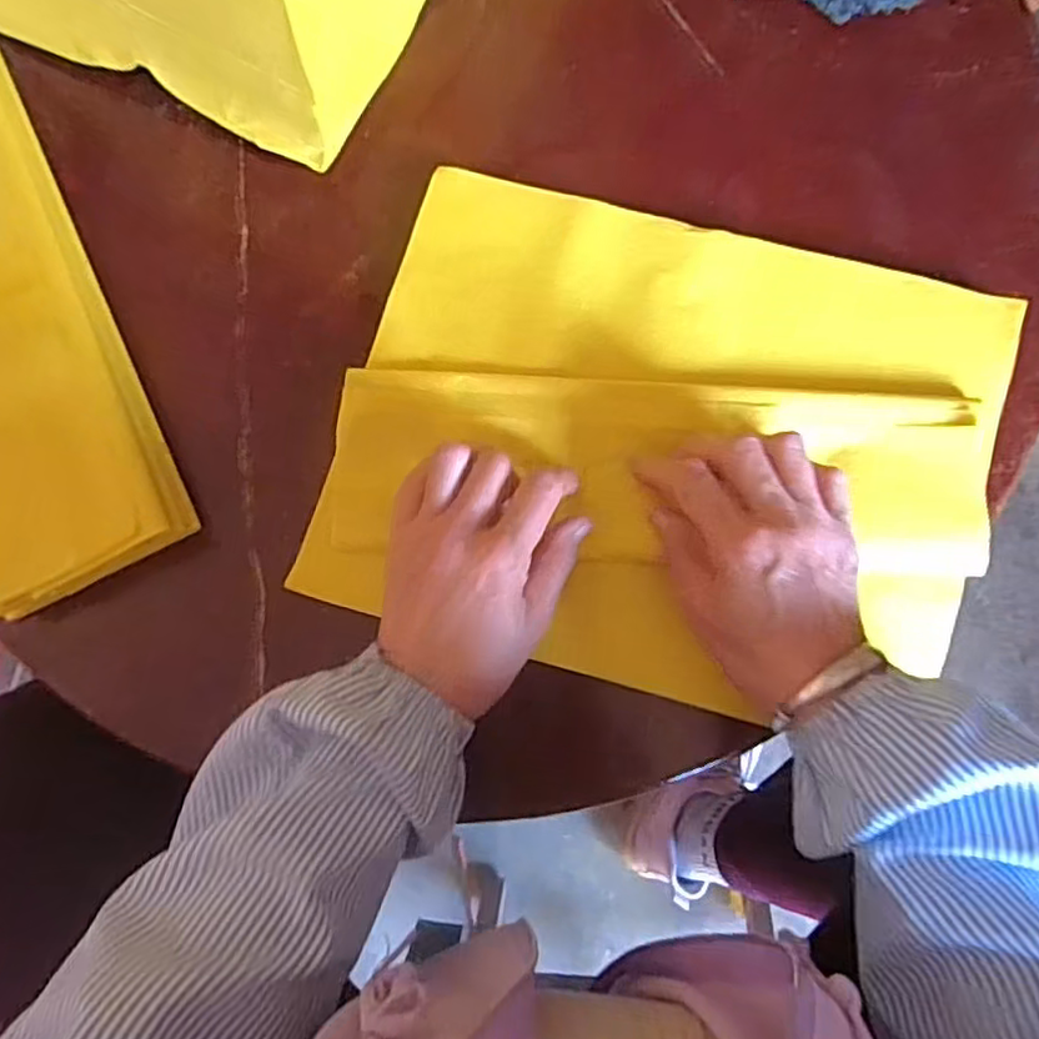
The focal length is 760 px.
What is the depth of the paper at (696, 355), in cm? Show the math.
Edge pixels: (343, 382), (989, 535)
Real size ≈ 37.5 cm
Size in pixels = √((989 - 343)² + (535 - 382)²) = 664 px
Depth = focal length × real size / size in pixels = 760 × 37.5 / 664 = 42.9 cm
